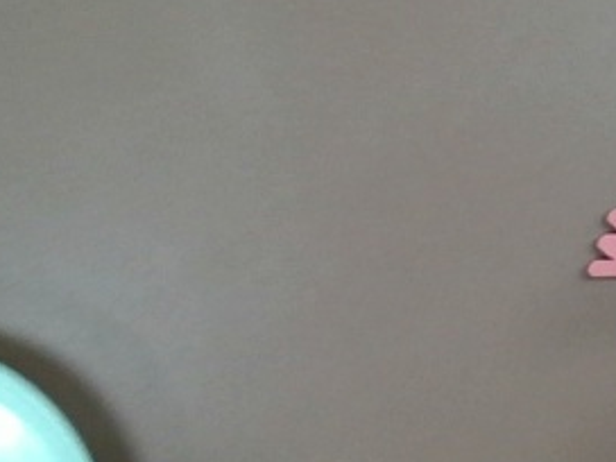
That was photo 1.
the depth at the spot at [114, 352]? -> The spot at [114, 352] appears at a camera distance of 47.3 centimeters.
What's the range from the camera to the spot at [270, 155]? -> The camera depth at the spot at [270, 155] is 45.8 centimeters.
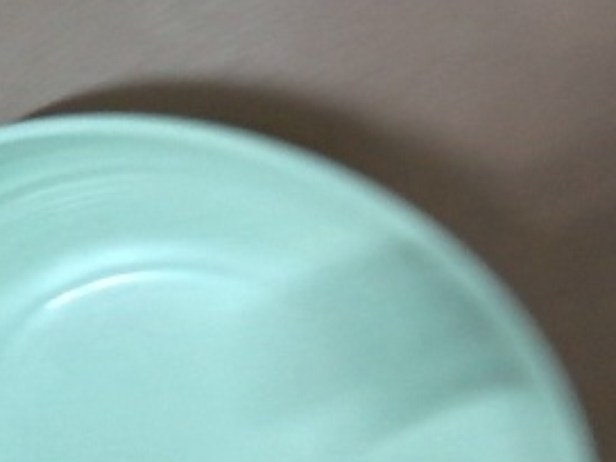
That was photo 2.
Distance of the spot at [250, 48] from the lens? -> From the lens, the spot at [250, 48] is about 19.4 centimeters away.
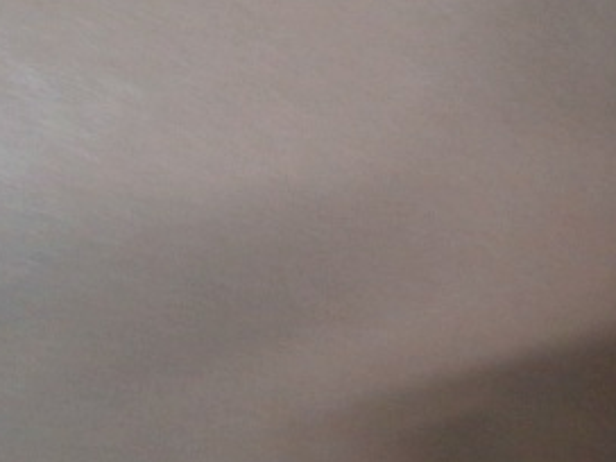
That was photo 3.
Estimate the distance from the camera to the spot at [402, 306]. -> Seen from the camera, the spot at [402, 306] lies at a depth of 19.4 centimeters.
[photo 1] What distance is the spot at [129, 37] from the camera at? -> The camera depth at the spot at [129, 37] is 46.8 centimeters.
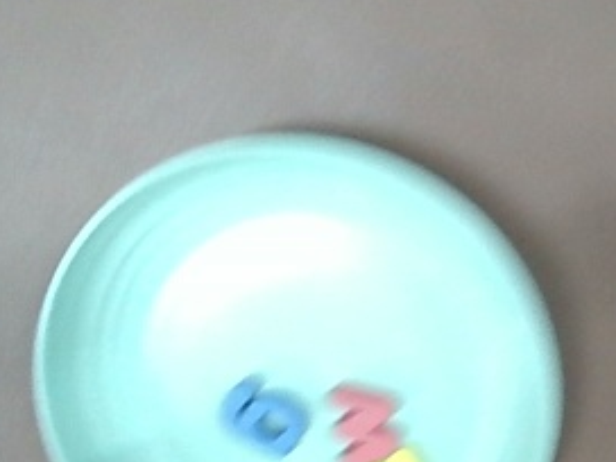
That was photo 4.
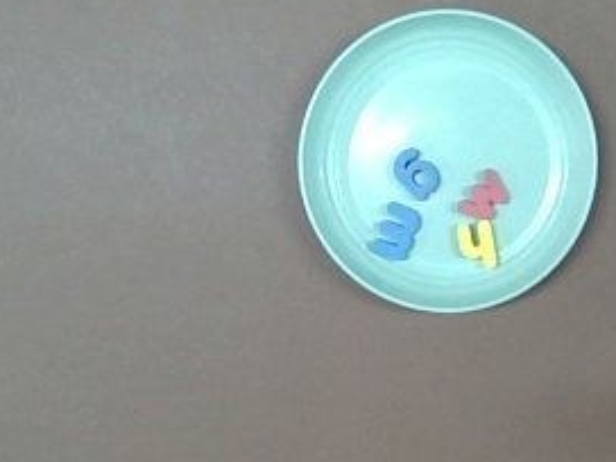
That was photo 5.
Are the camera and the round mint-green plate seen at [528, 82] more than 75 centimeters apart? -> No
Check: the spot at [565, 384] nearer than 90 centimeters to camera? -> Yes
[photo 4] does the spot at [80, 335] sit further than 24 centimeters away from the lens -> Yes
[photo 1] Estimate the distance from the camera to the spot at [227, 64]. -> The camera depth at the spot at [227, 64] is 46.0 centimeters.
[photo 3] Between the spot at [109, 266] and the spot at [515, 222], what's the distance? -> The 3D distance between the spot at [109, 266] and the spot at [515, 222] comes to 8.9 centimeters.
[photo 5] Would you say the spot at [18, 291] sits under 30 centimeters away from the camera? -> No
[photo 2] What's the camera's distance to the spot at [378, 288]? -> The picture puts the spot at [378, 288] at a depth of 19.2 centimeters.
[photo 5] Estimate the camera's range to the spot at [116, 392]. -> The z-distance from the camera to the spot at [116, 392] is 66.0 centimeters.
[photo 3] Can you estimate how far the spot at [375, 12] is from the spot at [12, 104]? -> A straight line from the spot at [12, 104] to the spot at [375, 12] would be 7.9 centimeters long.
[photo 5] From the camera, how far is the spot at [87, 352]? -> Along the camera's viewing axis, the spot at [87, 352] is 66.2 centimeters out.
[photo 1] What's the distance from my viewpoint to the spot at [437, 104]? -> The camera sees the spot at [437, 104] at a depth of 44.4 centimeters.
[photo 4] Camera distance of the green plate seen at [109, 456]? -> The camera is separated from the green plate seen at [109, 456] by 36.5 centimeters.
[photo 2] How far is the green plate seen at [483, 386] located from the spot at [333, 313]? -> Between the green plate seen at [483, 386] and the spot at [333, 313], the distance is 3.8 centimeters.
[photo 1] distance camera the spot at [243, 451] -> The picture puts the spot at [243, 451] at a depth of 46.4 centimeters.
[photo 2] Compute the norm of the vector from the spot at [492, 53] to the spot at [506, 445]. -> The direct distance between the spot at [492, 53] and the spot at [506, 445] works out to 8.7 centimeters.
